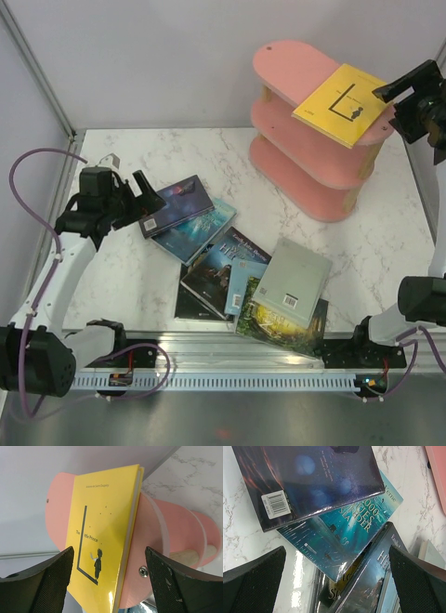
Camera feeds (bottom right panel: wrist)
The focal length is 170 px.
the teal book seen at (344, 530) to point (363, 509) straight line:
5 cm
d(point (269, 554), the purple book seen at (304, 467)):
18 cm
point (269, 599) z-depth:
12 cm
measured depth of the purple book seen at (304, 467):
26 cm
